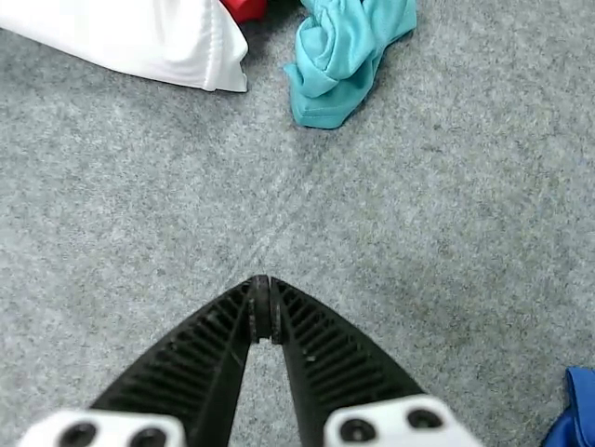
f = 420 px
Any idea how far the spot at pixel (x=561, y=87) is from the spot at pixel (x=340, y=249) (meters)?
0.168 m
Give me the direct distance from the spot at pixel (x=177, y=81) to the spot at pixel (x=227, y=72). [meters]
Estimated: 0.028 m.
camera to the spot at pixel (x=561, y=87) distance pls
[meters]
The depth is 0.257 m.
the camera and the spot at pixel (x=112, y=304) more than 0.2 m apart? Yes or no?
yes
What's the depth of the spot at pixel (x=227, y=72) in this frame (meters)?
Depth: 0.228 m.
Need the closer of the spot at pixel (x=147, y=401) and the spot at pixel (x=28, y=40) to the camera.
Pretty sure it's the spot at pixel (x=147, y=401).
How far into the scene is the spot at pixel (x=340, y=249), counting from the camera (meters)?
Looks like 0.244 m.
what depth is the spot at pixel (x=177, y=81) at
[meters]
It's about 0.231 m away.
